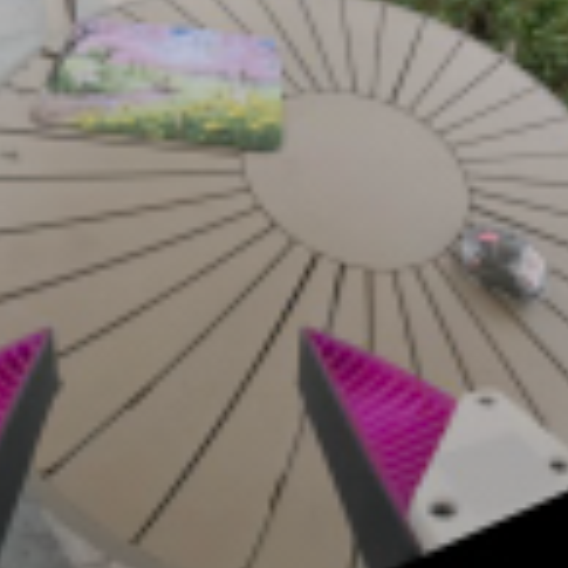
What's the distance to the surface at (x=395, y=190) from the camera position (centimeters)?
52.0

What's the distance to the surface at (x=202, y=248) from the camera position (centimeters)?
43.3

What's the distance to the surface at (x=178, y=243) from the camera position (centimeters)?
43.1

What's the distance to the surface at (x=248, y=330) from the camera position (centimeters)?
40.2

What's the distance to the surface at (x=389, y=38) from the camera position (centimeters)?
69.7

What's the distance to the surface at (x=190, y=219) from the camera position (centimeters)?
44.7

